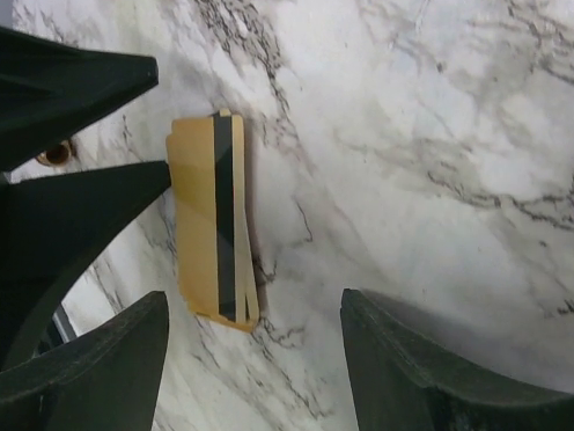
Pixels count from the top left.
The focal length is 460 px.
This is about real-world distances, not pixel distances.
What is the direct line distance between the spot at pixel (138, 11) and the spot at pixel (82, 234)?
roughly 12.2 centimetres
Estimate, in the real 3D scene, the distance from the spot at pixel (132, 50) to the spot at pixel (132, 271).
About 13.0 centimetres apart.
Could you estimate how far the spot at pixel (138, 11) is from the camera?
Estimated at 23.8 centimetres.
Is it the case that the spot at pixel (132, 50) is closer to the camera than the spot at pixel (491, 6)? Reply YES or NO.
NO
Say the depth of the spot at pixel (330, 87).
I'd estimate 15.0 centimetres.
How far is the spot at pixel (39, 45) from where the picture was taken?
Roughly 16.3 centimetres from the viewpoint.
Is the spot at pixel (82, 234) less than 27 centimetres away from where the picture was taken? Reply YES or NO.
YES
